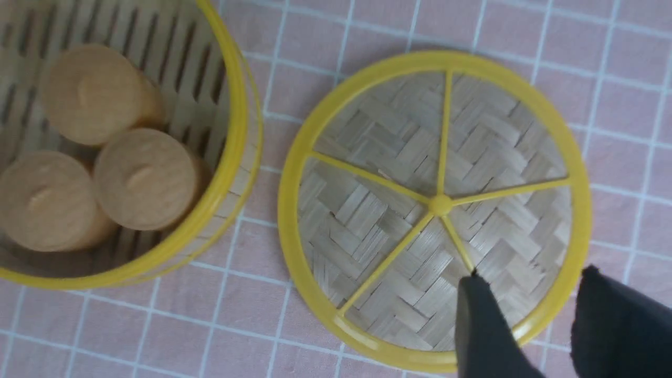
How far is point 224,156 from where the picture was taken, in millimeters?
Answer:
291
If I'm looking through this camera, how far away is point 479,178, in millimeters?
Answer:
320
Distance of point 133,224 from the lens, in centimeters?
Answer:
29.5
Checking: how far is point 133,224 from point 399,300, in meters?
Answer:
0.179
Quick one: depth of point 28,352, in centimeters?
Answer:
35.9
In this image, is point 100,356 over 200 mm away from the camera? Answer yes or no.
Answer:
yes
